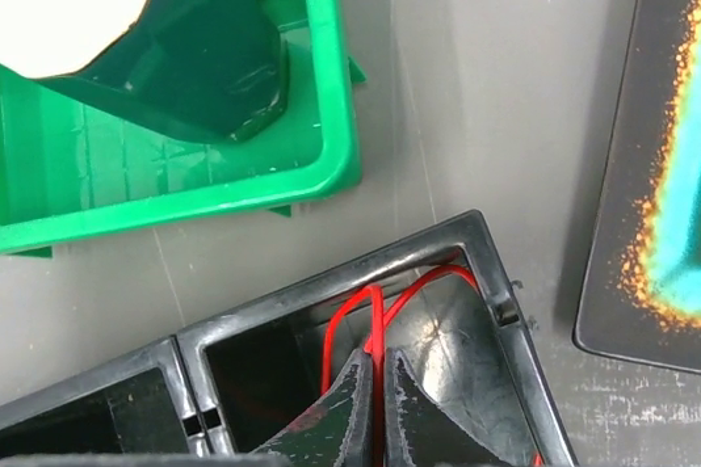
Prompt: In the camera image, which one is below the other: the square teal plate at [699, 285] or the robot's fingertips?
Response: In the camera image, the robot's fingertips are below the square teal plate at [699, 285].

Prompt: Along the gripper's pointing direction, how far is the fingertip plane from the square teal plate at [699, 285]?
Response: 5.4 cm along the approach axis.

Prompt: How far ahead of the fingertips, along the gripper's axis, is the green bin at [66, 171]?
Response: The green bin is 16.5 cm ahead.

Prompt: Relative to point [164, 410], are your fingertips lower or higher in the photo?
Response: The fingertips are higher in the photo.

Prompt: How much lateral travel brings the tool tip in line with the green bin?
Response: Best guess: 18.7 cm to the left.

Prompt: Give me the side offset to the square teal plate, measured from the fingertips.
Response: Roughly 12.8 cm to the right.

